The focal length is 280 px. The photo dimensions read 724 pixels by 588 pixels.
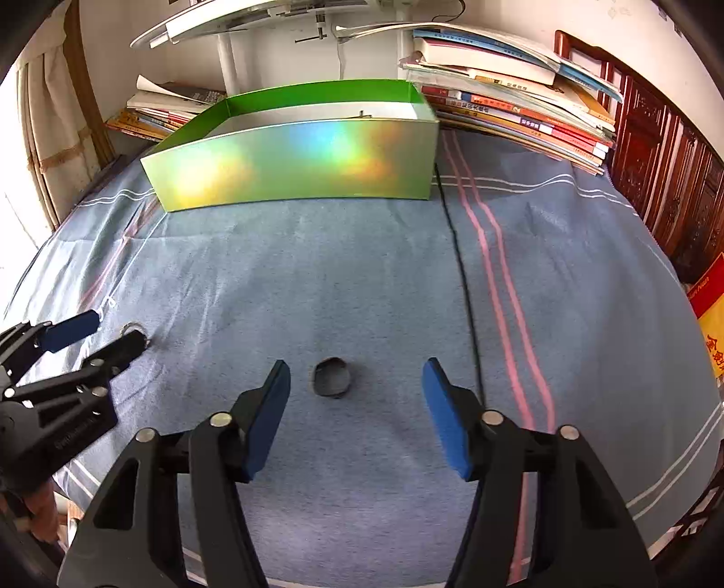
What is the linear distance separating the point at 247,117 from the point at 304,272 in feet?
1.05

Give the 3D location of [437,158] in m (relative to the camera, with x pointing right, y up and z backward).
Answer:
(0.087, 0.149, -0.273)

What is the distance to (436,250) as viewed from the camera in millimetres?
187

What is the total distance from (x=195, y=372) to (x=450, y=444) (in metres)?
0.14

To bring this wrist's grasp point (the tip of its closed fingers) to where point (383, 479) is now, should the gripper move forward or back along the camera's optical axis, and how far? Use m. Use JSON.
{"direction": "back", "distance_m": 0.025}

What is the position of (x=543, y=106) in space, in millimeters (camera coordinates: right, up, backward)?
(240, 243, -239)

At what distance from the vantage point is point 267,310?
16.4 cm

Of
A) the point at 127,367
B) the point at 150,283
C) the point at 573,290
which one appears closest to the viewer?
the point at 127,367

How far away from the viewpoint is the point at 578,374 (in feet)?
0.40

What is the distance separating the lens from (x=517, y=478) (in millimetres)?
48

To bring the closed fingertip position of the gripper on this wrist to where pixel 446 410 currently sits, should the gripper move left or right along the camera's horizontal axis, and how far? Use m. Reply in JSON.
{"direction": "right", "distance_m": 0.028}

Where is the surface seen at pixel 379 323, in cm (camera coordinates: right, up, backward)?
(1.2, -1.6, -15.6)

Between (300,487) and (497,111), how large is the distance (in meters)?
0.44

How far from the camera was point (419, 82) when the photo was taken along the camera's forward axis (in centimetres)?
26.3

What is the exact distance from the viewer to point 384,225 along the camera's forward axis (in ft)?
0.68

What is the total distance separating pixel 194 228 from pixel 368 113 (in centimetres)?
27.3

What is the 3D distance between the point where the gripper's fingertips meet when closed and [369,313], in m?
0.04

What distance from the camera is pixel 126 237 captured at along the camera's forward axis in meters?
0.23

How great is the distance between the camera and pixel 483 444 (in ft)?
0.21

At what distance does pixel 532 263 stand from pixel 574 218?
0.333 ft

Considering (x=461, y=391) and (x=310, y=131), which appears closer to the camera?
(x=461, y=391)

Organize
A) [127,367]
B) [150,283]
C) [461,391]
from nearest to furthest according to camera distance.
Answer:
1. [461,391]
2. [127,367]
3. [150,283]

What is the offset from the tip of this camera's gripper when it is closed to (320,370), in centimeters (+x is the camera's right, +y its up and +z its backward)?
(-2.0, -0.3, -1.0)

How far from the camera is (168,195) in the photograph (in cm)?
22.5

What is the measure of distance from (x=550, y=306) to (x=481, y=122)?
28.1 cm

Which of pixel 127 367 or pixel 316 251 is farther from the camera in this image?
pixel 316 251
